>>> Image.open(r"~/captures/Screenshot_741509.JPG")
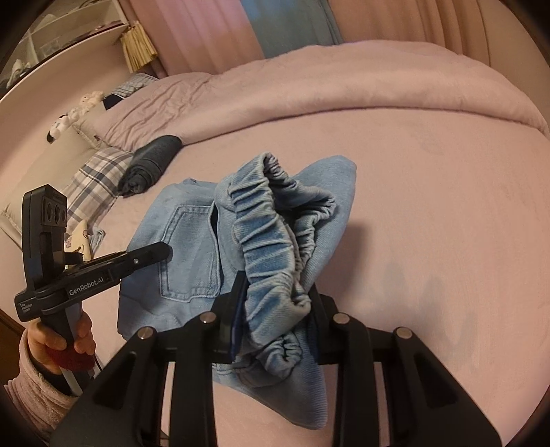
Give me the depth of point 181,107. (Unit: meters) The depth of point 181,107 is 0.855 metres.
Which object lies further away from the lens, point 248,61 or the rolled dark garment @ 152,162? Of point 248,61 and the rolled dark garment @ 152,162, the more remote from the camera is point 248,61.
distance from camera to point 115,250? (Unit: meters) As far as I can tell, point 115,250 is 0.424 metres from the camera.
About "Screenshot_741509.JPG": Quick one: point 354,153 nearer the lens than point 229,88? yes
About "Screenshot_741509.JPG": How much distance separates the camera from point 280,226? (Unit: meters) The estimated depth of point 280,226 from the camera is 0.102 metres.
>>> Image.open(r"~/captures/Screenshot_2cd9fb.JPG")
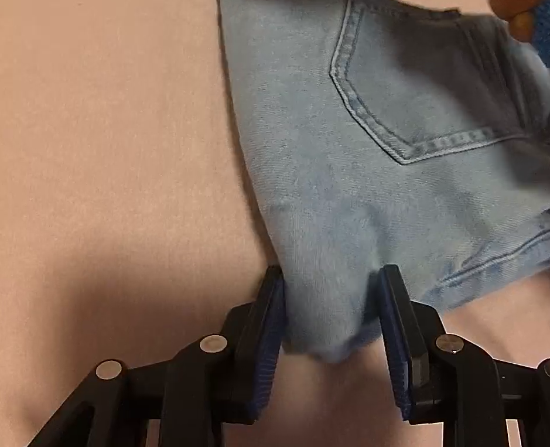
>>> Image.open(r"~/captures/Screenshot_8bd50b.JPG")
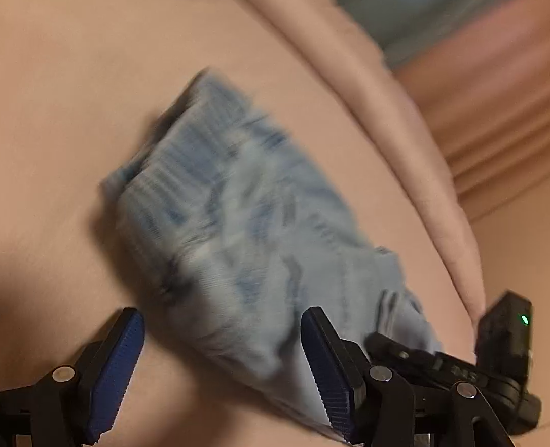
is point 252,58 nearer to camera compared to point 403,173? yes
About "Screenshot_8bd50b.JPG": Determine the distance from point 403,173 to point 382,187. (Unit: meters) The straight-line distance between point 403,173 and point 382,187 is 0.153 metres.
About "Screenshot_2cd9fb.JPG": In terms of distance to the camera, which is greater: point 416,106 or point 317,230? Of point 416,106 and point 317,230, the more remote from the camera is point 416,106.
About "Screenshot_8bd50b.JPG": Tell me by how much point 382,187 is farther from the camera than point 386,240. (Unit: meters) Seen from the camera, point 382,187 lies further off than point 386,240 by about 0.091 metres.
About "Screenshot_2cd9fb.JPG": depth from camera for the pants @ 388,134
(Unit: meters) Relative to the camera, the pants @ 388,134 sit at a depth of 0.131 metres.
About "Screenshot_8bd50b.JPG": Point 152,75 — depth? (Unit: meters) In camera coordinates, point 152,75 has a depth of 0.160 metres.
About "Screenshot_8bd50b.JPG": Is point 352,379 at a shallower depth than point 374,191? yes
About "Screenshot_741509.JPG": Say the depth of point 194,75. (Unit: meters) As far as I can tell, point 194,75 is 1.021 metres from the camera.
